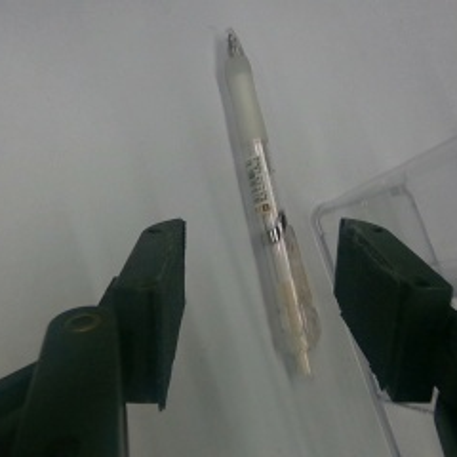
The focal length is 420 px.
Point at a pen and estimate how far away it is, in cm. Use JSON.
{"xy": [290, 282], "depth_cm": 15.9}
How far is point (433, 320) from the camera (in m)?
0.073
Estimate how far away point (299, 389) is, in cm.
16.1
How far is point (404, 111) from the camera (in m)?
0.211
